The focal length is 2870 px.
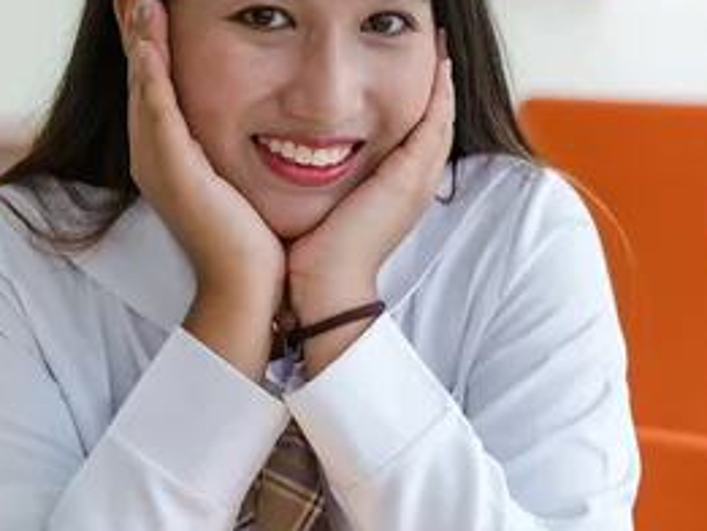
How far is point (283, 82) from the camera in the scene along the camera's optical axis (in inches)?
67.9

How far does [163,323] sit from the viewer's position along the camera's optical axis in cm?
176

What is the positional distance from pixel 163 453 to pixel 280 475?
12 cm

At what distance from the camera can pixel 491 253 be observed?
1.80m

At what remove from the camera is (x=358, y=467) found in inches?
63.1

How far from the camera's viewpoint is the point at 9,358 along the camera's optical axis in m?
1.72

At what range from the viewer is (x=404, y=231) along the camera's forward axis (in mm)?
1738

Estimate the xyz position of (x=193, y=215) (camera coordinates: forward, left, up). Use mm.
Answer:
(1705, 95, 30)

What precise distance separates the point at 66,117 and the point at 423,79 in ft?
0.82

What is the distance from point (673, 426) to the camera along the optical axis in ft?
8.64

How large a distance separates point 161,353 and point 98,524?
0.34 feet

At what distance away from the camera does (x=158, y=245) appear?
5.84 ft

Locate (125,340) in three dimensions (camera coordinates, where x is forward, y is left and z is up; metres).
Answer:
(1.76, 0.14, -0.05)

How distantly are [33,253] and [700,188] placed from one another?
2.99 feet

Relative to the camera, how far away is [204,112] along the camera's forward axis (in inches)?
68.9

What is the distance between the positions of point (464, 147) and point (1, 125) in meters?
1.28

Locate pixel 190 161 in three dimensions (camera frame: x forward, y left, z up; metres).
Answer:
(1.72, 0.10, 0.06)

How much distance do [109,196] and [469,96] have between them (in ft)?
0.79
